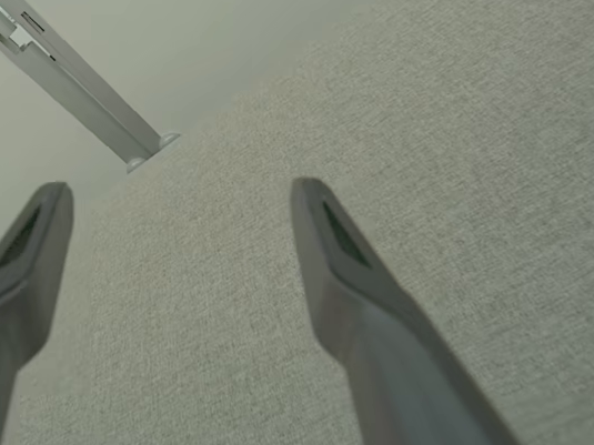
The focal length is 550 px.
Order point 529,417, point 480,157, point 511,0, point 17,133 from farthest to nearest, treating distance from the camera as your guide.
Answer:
point 17,133 → point 511,0 → point 480,157 → point 529,417

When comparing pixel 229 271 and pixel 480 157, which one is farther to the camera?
pixel 229 271

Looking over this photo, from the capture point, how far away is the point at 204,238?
331mm

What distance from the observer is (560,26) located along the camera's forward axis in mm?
285

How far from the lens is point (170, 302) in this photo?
31.3 cm

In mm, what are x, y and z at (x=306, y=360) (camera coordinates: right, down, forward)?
(3, 57, 247)

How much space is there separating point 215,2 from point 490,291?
56.2 cm

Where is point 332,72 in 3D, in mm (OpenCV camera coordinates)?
(24, -100, 376)

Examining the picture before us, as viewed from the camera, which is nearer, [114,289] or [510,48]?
[510,48]

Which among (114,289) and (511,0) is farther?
(114,289)

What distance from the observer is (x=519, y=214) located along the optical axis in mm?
237

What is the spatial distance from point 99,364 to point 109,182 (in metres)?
0.53

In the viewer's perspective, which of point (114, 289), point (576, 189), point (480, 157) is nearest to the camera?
point (576, 189)

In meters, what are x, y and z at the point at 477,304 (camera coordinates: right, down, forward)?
(0.063, 0.029, 0.225)

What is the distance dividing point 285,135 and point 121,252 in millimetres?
141

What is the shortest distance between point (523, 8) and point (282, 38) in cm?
45.2

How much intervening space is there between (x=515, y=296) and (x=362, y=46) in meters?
0.22

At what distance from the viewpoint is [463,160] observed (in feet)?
0.87

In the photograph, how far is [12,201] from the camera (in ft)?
2.60

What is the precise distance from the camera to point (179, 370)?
0.915 ft

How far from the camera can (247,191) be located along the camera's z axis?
1.109 ft

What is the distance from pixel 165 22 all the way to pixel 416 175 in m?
0.51

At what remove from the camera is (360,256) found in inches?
3.70
